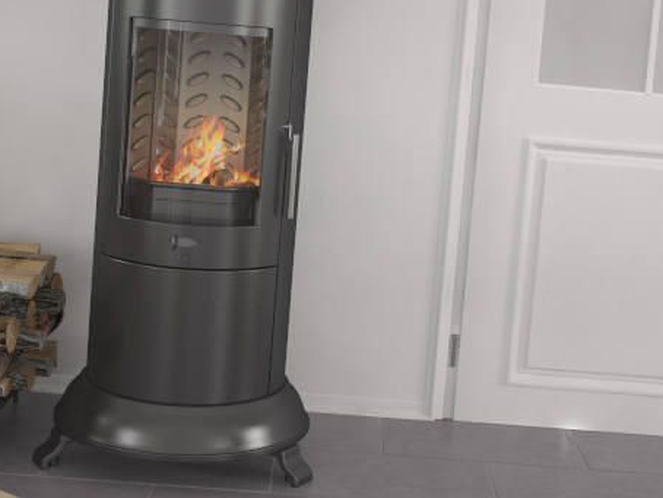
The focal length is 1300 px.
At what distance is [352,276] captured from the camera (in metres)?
3.42

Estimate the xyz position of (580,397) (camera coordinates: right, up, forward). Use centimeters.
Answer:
(66, -40, 347)

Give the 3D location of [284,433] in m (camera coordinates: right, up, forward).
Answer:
(-0.11, -0.41, 2.96)

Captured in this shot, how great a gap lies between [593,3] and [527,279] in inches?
29.3

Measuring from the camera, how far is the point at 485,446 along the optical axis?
329cm

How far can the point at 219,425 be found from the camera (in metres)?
2.85

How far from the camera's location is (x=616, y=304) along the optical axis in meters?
3.42

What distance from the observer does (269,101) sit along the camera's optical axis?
2.80m

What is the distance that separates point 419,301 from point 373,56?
2.15 feet

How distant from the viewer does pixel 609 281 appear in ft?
11.2

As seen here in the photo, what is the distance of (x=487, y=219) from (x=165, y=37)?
107 centimetres

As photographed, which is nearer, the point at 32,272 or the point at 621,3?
the point at 32,272

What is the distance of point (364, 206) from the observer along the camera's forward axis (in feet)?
11.1

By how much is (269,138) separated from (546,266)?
37.7 inches

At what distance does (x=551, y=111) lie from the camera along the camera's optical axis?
131 inches

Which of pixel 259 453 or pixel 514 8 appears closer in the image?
pixel 259 453

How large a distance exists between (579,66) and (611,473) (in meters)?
1.03

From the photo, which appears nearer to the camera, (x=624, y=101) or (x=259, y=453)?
(x=259, y=453)

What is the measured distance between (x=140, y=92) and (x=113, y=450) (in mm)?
768

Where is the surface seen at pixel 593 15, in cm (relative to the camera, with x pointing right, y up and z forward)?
(68, 61, 331)

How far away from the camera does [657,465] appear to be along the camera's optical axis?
3.24 meters
